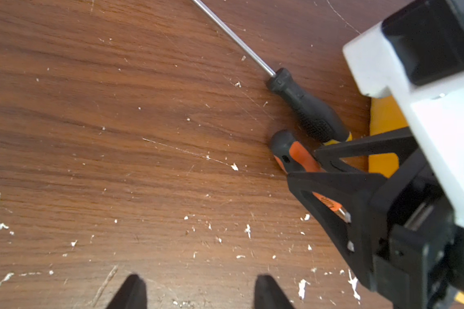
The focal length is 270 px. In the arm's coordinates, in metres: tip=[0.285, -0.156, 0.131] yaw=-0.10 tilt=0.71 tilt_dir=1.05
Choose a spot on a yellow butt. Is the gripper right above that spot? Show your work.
Yellow butt: pixel (304, 109)
Spot straight below the gripper: (144, 222)
Gap right in the picture: about 0.131 m
Gap up in the picture: about 0.084 m
Picture right, in the arm's axes = (cos(yaw), sin(yaw)) = (cos(-0.10), sin(-0.10)) = (0.995, -0.100)
Picture up, in the arm's axes = (-sin(yaw), cos(yaw)) = (0.100, 0.995)
Move = gap right * picture right + gap up * picture up = 0.131 * (0.995, -0.100) + 0.084 * (0.100, 0.995) = (0.139, 0.070) m
New position = tip + move = (0.285, -0.156) + (0.139, 0.070) = (0.424, -0.086) m
Distance to move = sqrt(0.139^2 + 0.070^2) = 0.156 m
Lined up (within 0.02 m)? 0.156 >= 0.02, so no
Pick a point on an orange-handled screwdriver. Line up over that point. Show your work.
Orange-handled screwdriver: pixel (292, 155)
Spot straight below the gripper: (144, 222)
Gap right in the picture: about 0.113 m
Gap up in the picture: about 0.047 m
Picture right, in the arm's axes = (cos(yaw), sin(yaw)) = (cos(-0.10), sin(-0.10)) = (0.995, -0.100)
Picture up, in the arm's axes = (-sin(yaw), cos(yaw)) = (0.100, 0.995)
Move = gap right * picture right + gap up * picture up = 0.113 * (0.995, -0.100) + 0.047 * (0.100, 0.995) = (0.117, 0.035) m
New position = tip + move = (0.285, -0.156) + (0.117, 0.035) = (0.402, -0.121) m
Distance to move = sqrt(0.117^2 + 0.035^2) = 0.122 m
Lined up already (within 0.02 m)? 0.122 >= 0.02, so no
